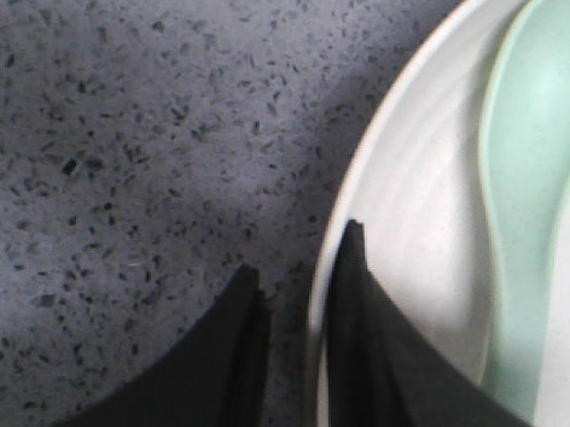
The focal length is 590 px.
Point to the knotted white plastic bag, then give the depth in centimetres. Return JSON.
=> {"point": null, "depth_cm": null}
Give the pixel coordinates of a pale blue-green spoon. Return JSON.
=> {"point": [540, 180]}
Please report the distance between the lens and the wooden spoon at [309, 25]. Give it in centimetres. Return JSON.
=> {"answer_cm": null}
